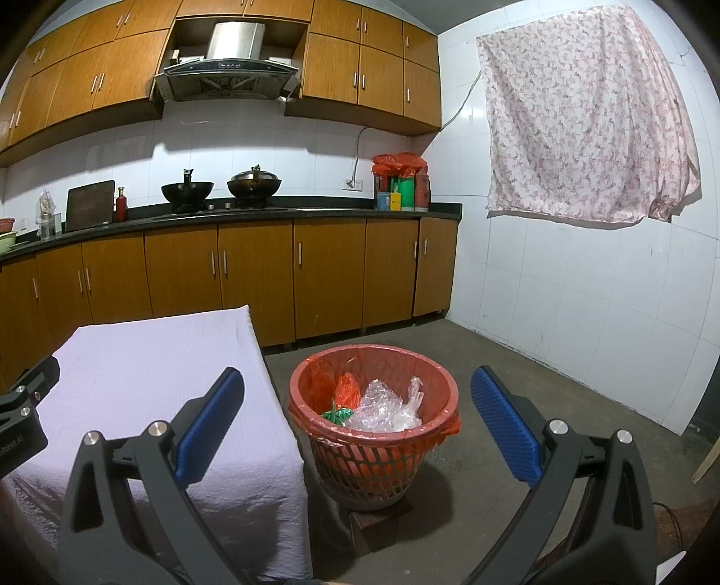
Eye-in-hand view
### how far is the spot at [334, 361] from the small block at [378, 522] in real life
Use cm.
around 34.3 cm

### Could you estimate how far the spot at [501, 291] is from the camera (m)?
around 1.514 m

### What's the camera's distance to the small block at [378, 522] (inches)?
around 15.5 in

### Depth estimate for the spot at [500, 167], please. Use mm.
around 1360 mm

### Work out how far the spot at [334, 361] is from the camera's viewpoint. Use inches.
around 20.5 in

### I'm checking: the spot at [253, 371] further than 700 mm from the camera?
nope

